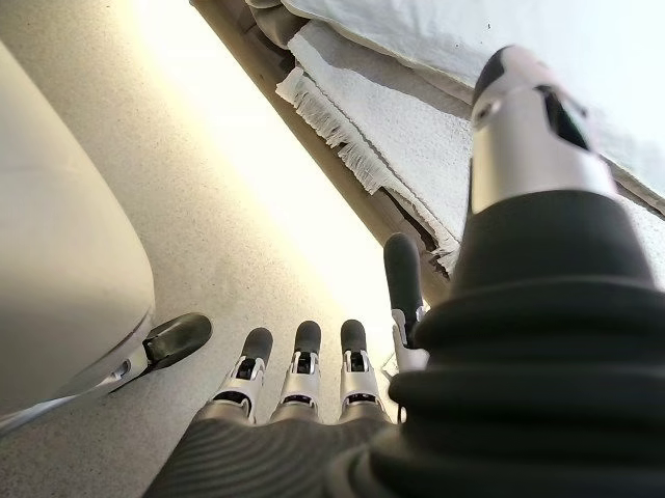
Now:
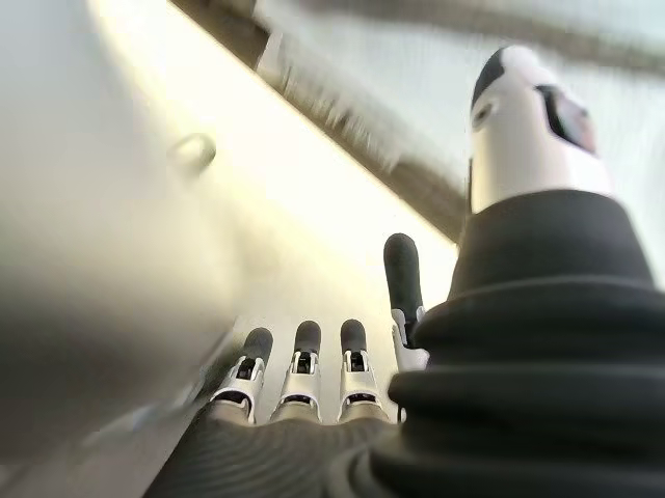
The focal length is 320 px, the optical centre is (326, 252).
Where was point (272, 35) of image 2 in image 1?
[301, 71]
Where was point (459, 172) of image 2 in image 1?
[423, 201]
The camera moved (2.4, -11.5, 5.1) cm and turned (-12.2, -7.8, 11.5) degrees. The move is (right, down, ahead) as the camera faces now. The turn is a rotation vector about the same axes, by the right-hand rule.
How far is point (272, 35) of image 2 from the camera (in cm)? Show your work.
Same point in image 1: (301, 71)
Lens distortion: small
Corrected for the turn = (301, 71) rotated by (12.2, 7.8, -11.5) degrees = (295, -24)
Disparity in y = -24 - 35 = -59 px
Pixels from centre = -24 - 252 = -276 px
Depth = (focal length * move down - pixels from centre * move ahead) / disparity = (320 * (-11.5) - (-276) * 5.1) / (-59) = (-3680 - (-1407.6)) / (-59) = -2272.4 / (-59) = 38.5 cm
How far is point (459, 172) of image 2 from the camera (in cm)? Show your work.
Same point in image 1: (423, 201)
Lens distortion: small
Corrected for the turn = (423, 201) rotated by (12.2, 7.8, -11.5) degrees = (460, 97)
Disparity in y = 97 - 172 = -75 px
Pixels from centre = 97 - 252 = -155 px
Depth = (focal length * move down - pixels from centre * move ahead) / disparity = (320 * (-11.5) - (-155) * 5.1) / (-75) = (-3680 - (-790.5)) / (-75) = -2889.5 / (-75) = 38.5 cm
